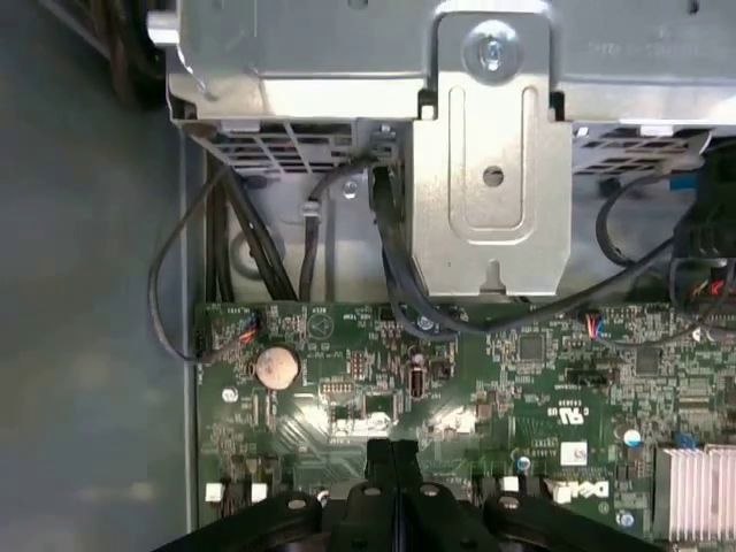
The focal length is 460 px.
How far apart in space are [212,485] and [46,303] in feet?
0.404

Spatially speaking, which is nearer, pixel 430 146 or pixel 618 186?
pixel 430 146

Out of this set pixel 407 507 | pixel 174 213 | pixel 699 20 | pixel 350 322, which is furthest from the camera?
pixel 350 322

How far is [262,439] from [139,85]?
0.527ft

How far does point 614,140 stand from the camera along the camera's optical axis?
0.530ft

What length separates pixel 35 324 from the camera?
0.364ft

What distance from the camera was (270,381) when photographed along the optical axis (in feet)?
0.701

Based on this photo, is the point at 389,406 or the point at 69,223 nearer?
the point at 69,223

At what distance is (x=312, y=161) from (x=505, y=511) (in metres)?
0.150

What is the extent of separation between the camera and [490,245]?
0.449ft

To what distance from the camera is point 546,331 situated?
0.726ft

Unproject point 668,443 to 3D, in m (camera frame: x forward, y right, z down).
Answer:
(0.224, 0.151, 0.081)

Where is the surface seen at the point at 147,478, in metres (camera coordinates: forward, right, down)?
(0.174, -0.084, 0.076)

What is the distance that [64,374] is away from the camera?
12.3 cm

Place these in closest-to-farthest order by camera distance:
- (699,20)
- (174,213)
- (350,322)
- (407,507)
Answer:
(407,507), (699,20), (174,213), (350,322)

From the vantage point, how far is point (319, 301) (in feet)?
0.720

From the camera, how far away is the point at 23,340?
0.351 ft

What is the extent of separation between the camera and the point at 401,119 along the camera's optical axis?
13.9cm

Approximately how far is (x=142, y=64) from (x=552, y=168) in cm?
13.3

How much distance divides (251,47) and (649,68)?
119 mm

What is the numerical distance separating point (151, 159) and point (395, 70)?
0.101m

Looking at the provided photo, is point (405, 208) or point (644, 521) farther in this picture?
point (644, 521)

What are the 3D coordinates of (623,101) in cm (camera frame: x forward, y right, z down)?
(14.0, 8.0, -5.6)
